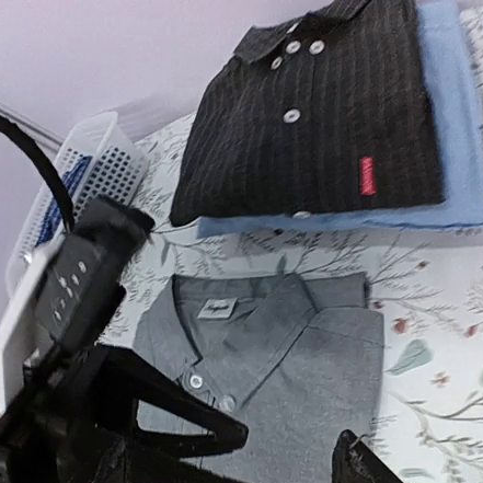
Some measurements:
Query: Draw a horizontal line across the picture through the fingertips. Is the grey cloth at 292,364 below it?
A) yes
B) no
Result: B
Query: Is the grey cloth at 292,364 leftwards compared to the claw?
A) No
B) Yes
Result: A
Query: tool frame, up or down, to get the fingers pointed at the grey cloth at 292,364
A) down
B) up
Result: A
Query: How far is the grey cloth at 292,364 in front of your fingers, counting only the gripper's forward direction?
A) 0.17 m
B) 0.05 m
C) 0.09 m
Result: A
